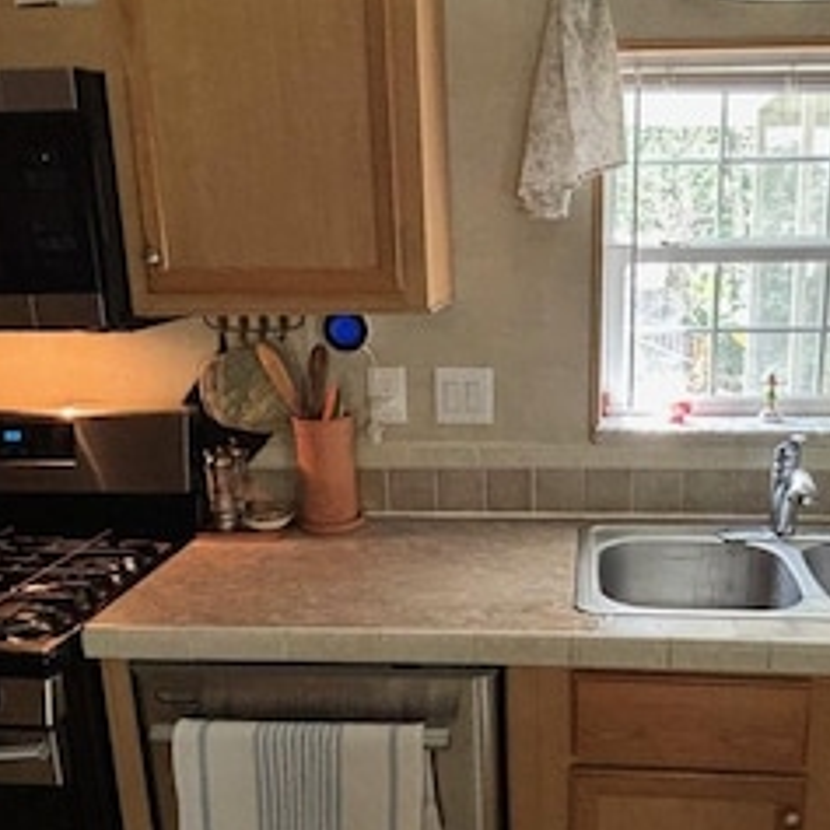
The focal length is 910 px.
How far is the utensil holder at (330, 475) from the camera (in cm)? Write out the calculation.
Opposite edges: (322, 418), (332, 535)
Actual size ≈ 24.6 cm
Size in pixels = √((332 - 322)² + (535 - 418)²) = 117 px
Depth = focal length · actual size / size in pixels = 910 · 24.6 / 117 = 191.3 cm
